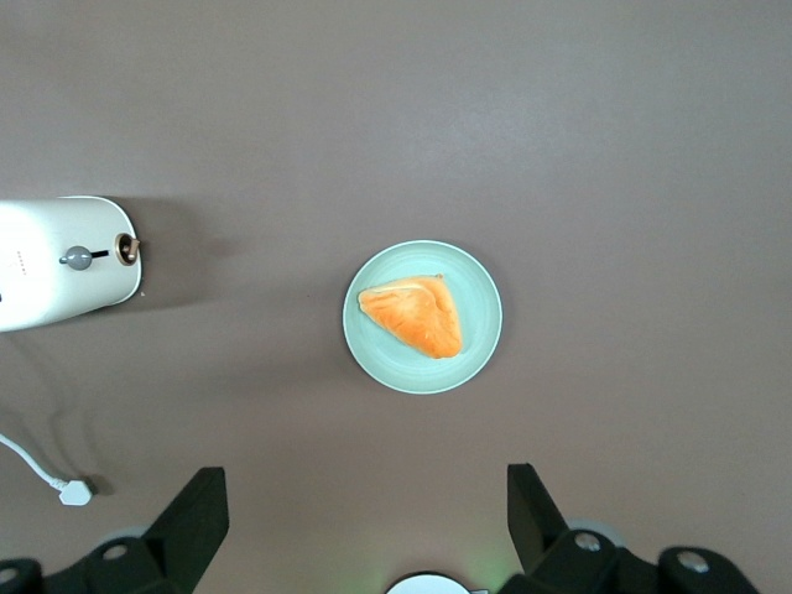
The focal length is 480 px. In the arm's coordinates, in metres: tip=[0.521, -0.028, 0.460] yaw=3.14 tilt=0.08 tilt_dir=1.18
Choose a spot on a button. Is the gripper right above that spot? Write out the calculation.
Button: pixel (78, 258)
Spot straight below the gripper: (406, 267)
Gap right in the picture ≈ -0.320 m
Gap up in the picture ≈ 0.035 m
Picture right, in the arm's axes = (cos(yaw), sin(yaw)) = (cos(3.14), sin(3.14)) = (-1.000, 0.002)
Picture up, in the arm's axes = (-sin(yaw), cos(yaw)) = (-0.002, -1.000)
Move = gap right × picture right + gap up × picture up = -0.320 × (-1.000, 0.002) + 0.035 × (-0.002, -1.000) = (0.320, -0.036) m
New position = tip + move = (0.521, -0.028) + (0.320, -0.036) = (0.841, -0.064) m
Length of the move = √(0.320² + (-0.036)²) = 0.322 m
Lined up (within 0.02 m)? 0.322 ≥ 0.02, so no
